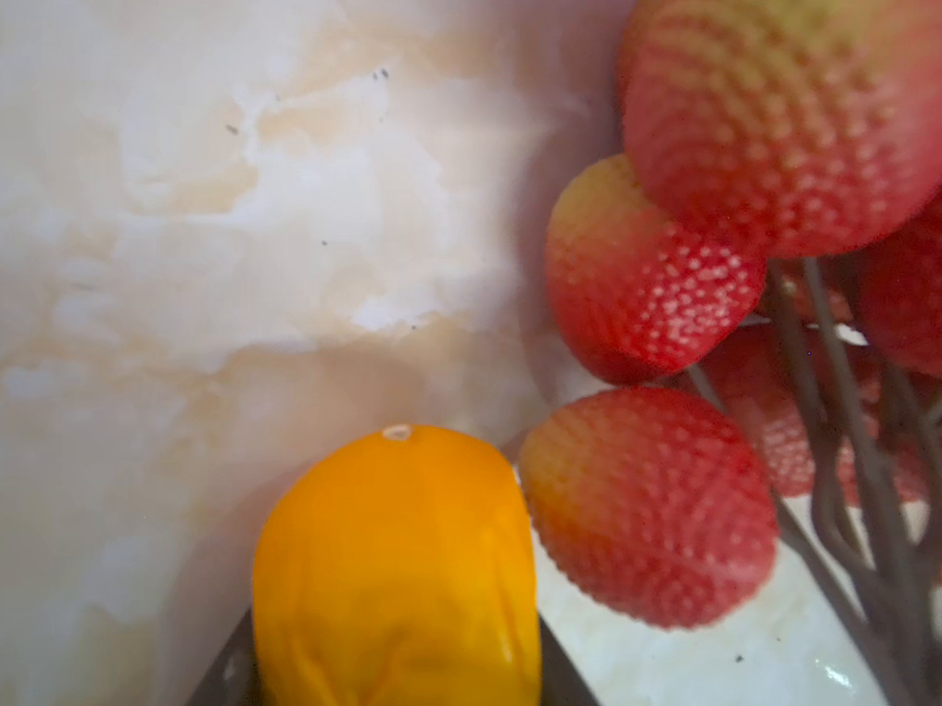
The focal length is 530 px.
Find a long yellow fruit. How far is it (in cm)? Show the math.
Position in the image: (395, 593)
Edges: (254, 613), (537, 613)
Apparent span = 537 − 254 = 283 px
Real span ≈ 3.9 cm
Depth = focal length × real span / apparent span = 530 × 3.9 / 283 = 7.3 cm
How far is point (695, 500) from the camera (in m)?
0.077
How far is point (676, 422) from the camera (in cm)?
8.3
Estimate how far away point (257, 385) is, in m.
0.092
